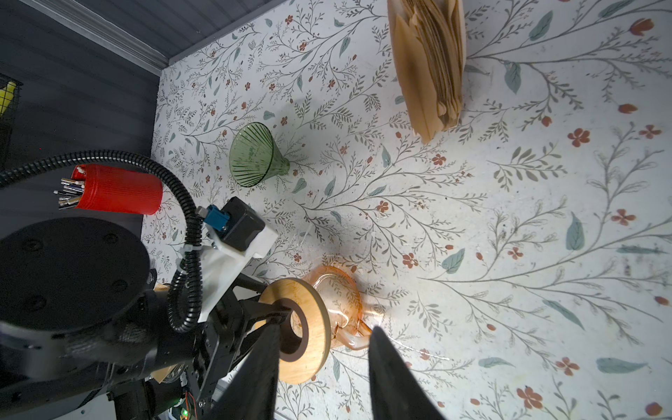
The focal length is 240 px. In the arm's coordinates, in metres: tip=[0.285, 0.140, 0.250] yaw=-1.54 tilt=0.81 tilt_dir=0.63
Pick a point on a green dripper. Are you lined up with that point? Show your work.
Green dripper: at (257, 162)
Spot straight below the gripper: (417, 277)
Offset right in the picture ≈ -0.246 m
Offset up in the picture ≈ 0.175 m
Picture right, in the arm's axes = (cos(yaw), sin(yaw)) = (cos(-1.54), sin(-1.54)) = (0.031, -1.000)
Picture up, in the arm's axes = (-sin(yaw), cos(yaw)) = (1.000, 0.031)
Move = offset right × picture right + offset up × picture up = -0.246 × (0.031, -1.000) + 0.175 × (1.000, 0.031) = (0.167, 0.251) m
Goal = tip + move = (0.285, 0.140) + (0.167, 0.251) = (0.452, 0.391) m
Distance to move = √(0.167² + 0.251²) = 0.301 m
Lined up (within 0.02 m)? 0.301 ≥ 0.02, so no
